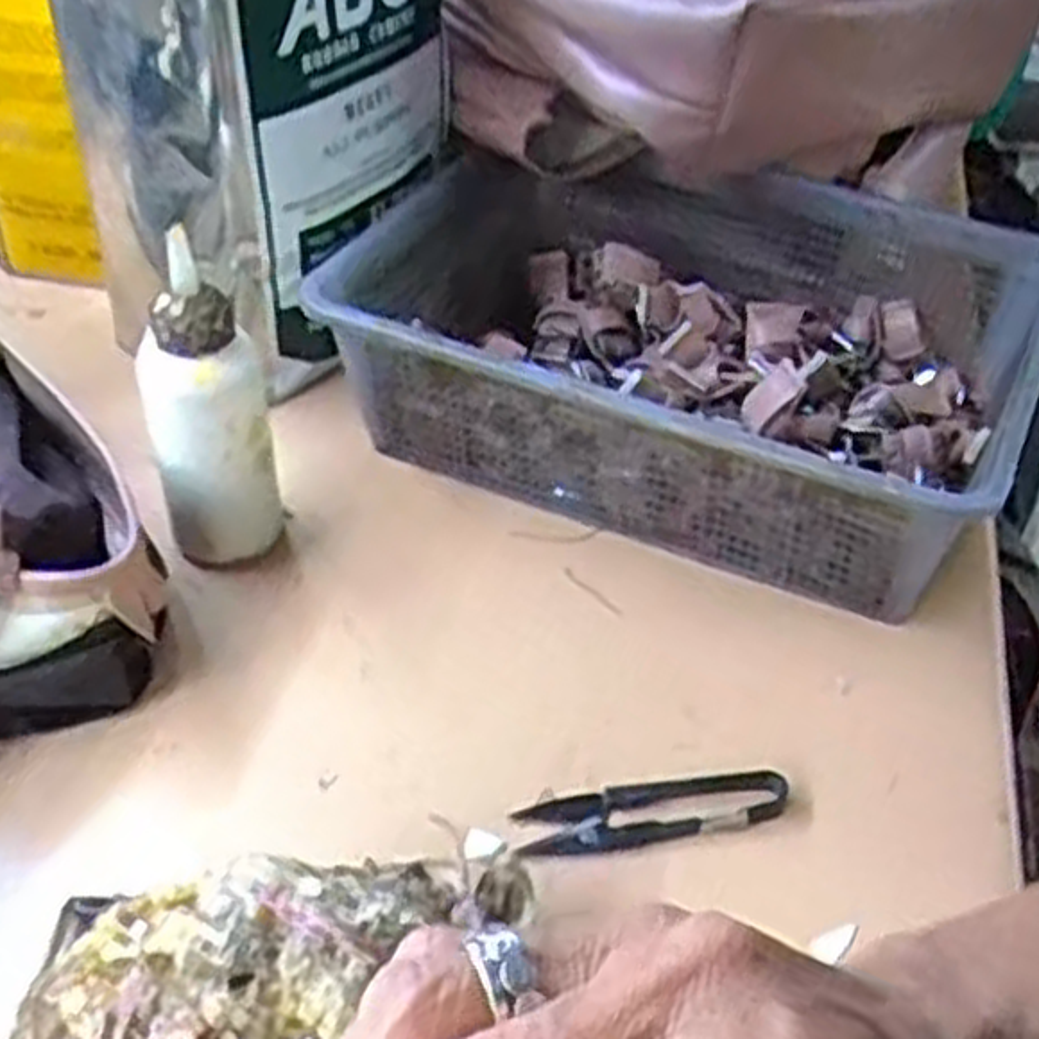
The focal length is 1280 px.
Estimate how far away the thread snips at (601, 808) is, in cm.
46.0
